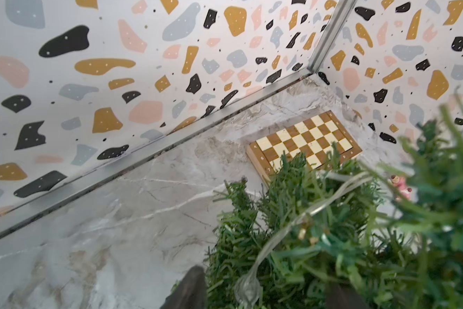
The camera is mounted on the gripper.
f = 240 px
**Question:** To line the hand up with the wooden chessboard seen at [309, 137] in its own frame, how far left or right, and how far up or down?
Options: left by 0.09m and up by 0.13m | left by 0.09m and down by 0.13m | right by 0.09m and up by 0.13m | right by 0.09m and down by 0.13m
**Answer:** right by 0.09m and down by 0.13m

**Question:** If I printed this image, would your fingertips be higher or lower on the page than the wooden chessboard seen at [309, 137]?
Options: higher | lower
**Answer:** lower

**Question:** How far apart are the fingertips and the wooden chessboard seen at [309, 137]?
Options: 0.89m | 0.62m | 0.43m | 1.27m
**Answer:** 0.43m

